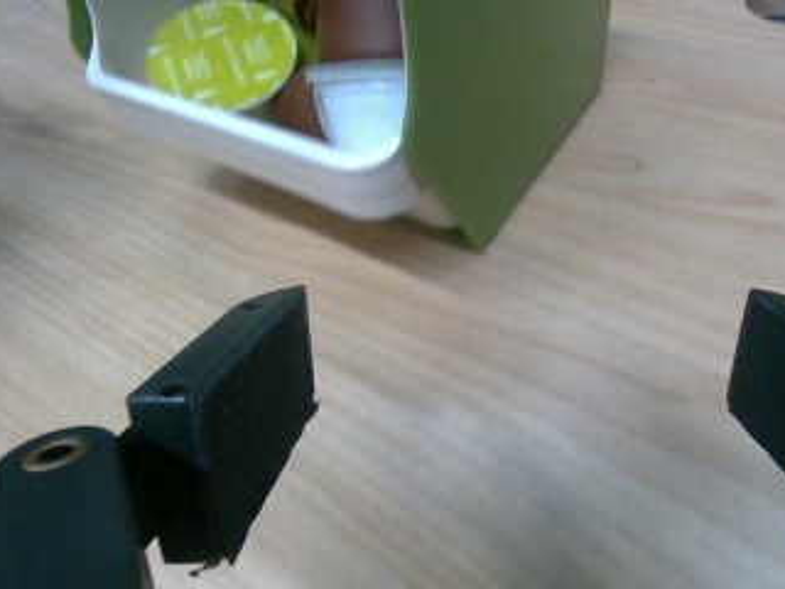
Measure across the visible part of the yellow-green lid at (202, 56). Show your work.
Actual span ≈ 5.3 cm
Opposite edges: (148, 56), (295, 56)
Span in pixels = 295 − 148 = 147 px
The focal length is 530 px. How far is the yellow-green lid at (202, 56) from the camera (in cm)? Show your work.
Distance from the camera = focal length × actual span ÷ span in pixels = 530 × 5.3 ÷ 147 = 19.1 cm
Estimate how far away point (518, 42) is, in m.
0.159
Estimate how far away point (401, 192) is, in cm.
14.0
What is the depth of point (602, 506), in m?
0.137
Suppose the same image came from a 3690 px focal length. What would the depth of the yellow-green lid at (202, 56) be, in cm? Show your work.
Distance from the camera = focal length × actual span ÷ span in pixels = 3690 × 5.3 ÷ 147 = 133.0 cm
